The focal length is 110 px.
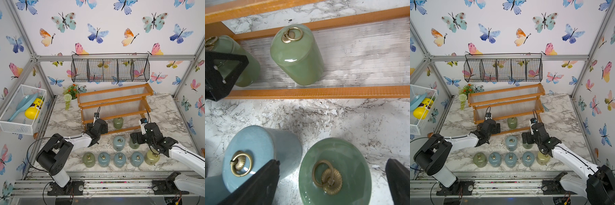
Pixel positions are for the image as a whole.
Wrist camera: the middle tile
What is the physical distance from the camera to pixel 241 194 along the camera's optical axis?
69mm

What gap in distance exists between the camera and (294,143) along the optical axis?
0.675ft

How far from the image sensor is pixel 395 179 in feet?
0.237

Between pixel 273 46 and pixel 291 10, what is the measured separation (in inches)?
9.77

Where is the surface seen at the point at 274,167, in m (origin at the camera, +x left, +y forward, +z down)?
(0.025, 0.097, 0.047)

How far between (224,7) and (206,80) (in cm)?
9.4

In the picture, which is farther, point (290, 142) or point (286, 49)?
point (290, 142)

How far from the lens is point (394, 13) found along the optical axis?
0.208 metres

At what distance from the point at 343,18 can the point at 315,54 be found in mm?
148

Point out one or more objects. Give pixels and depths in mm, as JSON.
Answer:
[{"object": "shelf", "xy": [324, 92], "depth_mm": 218}]

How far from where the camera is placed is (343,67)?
239mm

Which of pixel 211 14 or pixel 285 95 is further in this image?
pixel 285 95

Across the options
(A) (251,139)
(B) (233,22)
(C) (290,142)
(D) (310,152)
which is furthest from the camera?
(B) (233,22)

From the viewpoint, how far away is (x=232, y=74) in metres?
0.218

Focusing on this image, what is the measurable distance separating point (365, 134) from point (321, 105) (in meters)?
0.099

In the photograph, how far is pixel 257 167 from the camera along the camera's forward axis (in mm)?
146

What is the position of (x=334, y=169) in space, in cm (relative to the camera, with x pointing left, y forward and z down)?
(-2.7, 10.9, 6.1)

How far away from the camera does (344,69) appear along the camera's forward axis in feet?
0.778
